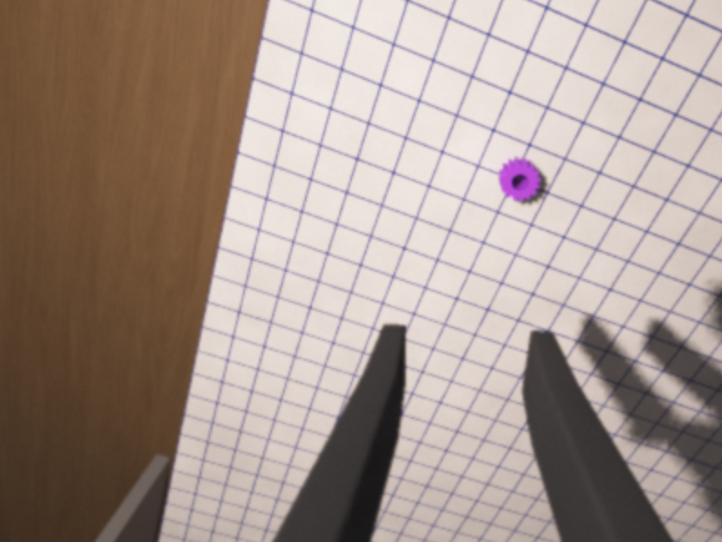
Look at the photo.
What distance is the gear at pixel (525,183) from the camera at?
257 millimeters
What's the as-the-crow-flies distance from the point at (189,539) to the gear at pixel (525,183)?
456 millimeters
Estimate the camera's range to the point at (224,98).
1160 millimeters
